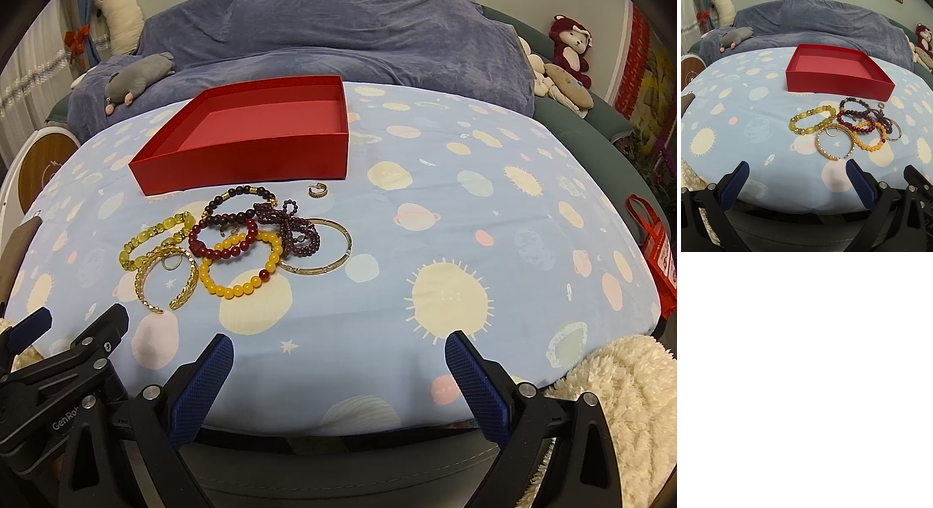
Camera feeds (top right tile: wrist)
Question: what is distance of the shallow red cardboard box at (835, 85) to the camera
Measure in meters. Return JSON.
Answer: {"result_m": 0.223}

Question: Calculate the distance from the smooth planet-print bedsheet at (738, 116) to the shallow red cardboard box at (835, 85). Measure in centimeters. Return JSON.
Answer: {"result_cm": 19.8}

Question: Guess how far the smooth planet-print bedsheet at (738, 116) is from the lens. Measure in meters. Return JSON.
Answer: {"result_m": 0.199}

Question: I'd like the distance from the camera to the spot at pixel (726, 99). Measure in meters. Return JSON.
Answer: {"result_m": 0.231}

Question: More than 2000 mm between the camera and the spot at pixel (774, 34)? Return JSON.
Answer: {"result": false}

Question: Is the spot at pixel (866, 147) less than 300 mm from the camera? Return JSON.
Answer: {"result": true}

